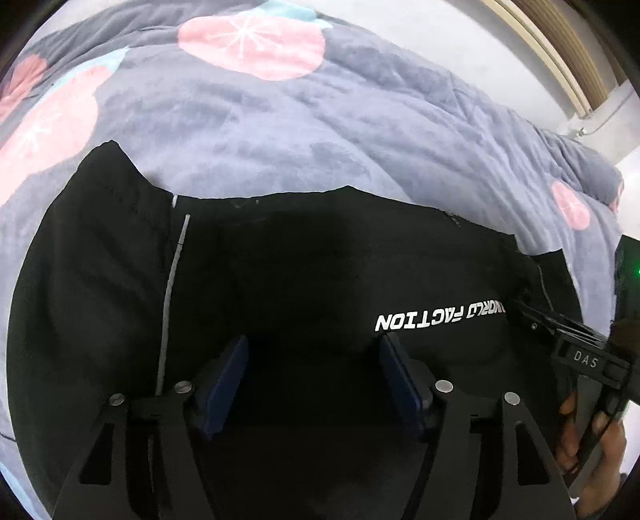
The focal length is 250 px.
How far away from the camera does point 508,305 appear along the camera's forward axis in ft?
0.590

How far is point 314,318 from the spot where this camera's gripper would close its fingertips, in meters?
0.011

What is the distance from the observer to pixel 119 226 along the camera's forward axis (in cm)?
10.7

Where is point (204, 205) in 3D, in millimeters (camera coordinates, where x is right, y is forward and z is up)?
(-76, 148, 45)

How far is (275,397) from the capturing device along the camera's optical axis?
0.113 meters

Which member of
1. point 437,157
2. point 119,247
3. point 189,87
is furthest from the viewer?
point 437,157

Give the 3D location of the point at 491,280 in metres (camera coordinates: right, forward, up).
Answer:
(0.151, 0.178, -0.007)

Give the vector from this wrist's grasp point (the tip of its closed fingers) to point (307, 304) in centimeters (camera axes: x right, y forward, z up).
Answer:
(-0.6, 0.2, 1.8)

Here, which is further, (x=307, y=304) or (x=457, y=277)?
(x=457, y=277)

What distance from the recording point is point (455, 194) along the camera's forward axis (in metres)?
0.253

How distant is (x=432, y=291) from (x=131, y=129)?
28.6 centimetres

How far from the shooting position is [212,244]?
14.1cm

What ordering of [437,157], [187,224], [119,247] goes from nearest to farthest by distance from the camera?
[119,247]
[187,224]
[437,157]

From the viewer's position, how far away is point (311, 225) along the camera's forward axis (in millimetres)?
147

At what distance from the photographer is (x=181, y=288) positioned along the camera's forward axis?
12.6 cm

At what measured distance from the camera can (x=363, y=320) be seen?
0.441 ft

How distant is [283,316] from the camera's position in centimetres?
12.9

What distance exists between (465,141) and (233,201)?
1.166ft

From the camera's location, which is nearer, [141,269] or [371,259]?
[141,269]

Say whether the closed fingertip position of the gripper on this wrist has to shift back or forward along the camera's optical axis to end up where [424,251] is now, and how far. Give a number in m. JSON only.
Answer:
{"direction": "forward", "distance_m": 0.029}

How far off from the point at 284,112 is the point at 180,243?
0.173 metres

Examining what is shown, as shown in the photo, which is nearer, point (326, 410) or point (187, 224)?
point (326, 410)

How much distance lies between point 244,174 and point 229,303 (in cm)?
10.2

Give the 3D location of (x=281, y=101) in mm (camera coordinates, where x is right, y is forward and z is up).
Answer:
(-40, 222, 187)

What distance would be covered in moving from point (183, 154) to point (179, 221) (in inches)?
2.65

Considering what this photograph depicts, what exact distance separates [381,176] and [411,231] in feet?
0.295

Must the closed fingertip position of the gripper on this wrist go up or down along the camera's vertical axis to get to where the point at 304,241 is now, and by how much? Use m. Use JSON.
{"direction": "up", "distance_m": 0.053}
